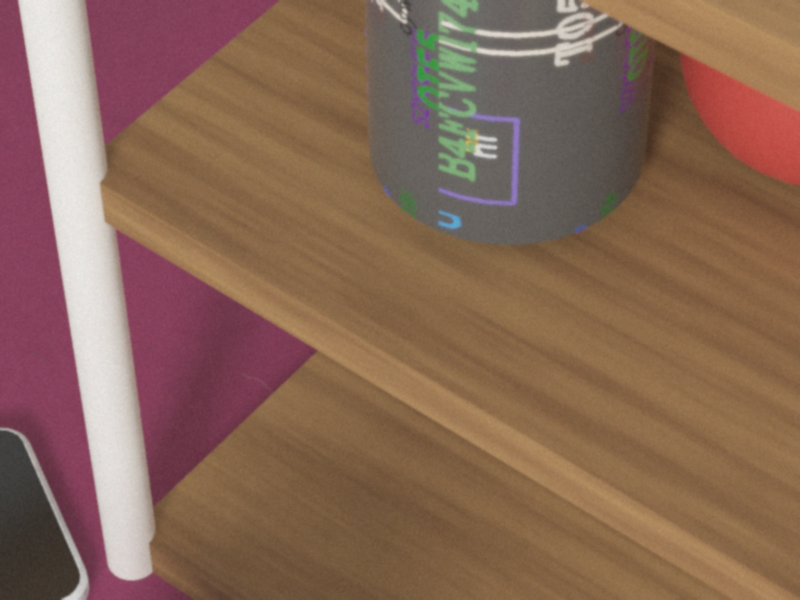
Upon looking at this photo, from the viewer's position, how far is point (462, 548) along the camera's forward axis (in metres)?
0.820

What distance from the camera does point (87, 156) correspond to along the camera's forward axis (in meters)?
0.691

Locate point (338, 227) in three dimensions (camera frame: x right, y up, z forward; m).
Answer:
(-0.016, 0.019, 0.689)

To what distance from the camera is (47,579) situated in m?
0.822

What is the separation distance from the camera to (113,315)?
740mm

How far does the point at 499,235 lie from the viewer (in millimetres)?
674

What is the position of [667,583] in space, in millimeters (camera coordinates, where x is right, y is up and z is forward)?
(83, -88, 810)

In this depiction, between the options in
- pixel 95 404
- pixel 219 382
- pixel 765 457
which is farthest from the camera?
pixel 219 382

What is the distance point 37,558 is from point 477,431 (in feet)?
0.734

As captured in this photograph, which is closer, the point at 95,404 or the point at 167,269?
the point at 95,404

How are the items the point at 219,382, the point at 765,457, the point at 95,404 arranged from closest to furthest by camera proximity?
the point at 765,457
the point at 95,404
the point at 219,382

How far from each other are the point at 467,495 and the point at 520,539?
0.94 inches

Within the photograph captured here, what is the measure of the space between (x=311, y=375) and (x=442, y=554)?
8.5 cm

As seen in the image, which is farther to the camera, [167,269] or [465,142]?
[167,269]

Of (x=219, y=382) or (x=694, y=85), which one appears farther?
(x=219, y=382)

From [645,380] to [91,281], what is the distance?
16.6 cm

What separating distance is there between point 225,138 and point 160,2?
1.026 feet

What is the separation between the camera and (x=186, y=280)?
3.007 ft

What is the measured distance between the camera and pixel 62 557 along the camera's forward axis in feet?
2.716

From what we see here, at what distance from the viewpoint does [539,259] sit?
26.81 inches

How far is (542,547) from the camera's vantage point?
2.690 ft

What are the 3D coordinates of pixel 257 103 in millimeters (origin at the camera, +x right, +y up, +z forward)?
(-39, 54, 720)

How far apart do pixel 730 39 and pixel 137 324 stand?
43.0 cm
